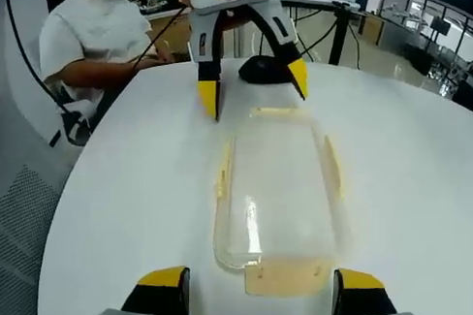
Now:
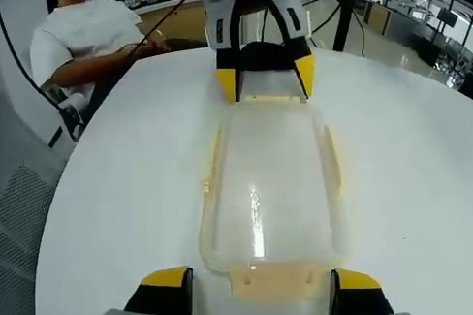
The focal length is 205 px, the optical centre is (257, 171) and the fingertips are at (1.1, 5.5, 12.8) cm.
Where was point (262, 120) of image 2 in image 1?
[265, 130]
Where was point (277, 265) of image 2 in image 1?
[286, 262]
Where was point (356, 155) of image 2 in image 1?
[353, 162]
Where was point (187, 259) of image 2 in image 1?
[190, 259]
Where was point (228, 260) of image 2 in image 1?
[239, 259]
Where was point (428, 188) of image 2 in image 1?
[421, 191]
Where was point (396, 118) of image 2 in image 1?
[390, 127]
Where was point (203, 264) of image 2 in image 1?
[216, 262]
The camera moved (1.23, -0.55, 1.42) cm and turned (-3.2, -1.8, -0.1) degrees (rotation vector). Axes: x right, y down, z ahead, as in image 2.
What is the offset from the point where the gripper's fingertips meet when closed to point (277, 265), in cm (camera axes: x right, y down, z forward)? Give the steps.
Match in image 1: (286, 262)
Lens distortion: small
Without the rotation = (286, 262) rotated by (3.2, 1.8, 0.1) degrees = (292, 249)
Disparity in y = 249 - 265 = -16 px
Pixels from centre = 249 - 171 = 78 px
Depth = (focal length * move down - pixels from centre * move ahead) / disparity = (205 * (-0.55) - 78 * 1.42) / (-16) = (-112.75 - 110.76) / (-16) = -223.51 / (-16) = 14.0 cm
Right of the camera ≈ 1.5 cm
Down from the camera ≈ 7.0 cm
Offset = (right, down, depth) - fingertips = (1.5, 7.0, 14.0) - (1.1, 5.5, 12.8) = (0.4, 1.5, 1.2) cm
Would the fingertips close on that exact spot? maybe
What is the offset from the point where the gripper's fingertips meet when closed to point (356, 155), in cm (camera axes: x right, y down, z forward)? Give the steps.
Match in image 1: (353, 162)
Lens distortion: small
Without the rotation = (353, 162) rotated by (3.2, 1.8, 0.1) degrees = (361, 150)
Disparity in x = 361 - 356 = 5 px, too small to triangulate
Depth by eye ≈ 19.3 cm
Right of the camera ≈ 10.2 cm
Down from the camera ≈ -1.6 cm
Offset = (right, down, depth) - fingertips = (10.2, -1.6, 19.3) - (1.1, 5.5, 12.8) = (9.1, -7.1, 6.5) cm
Would the fingertips close on that exact spot? no
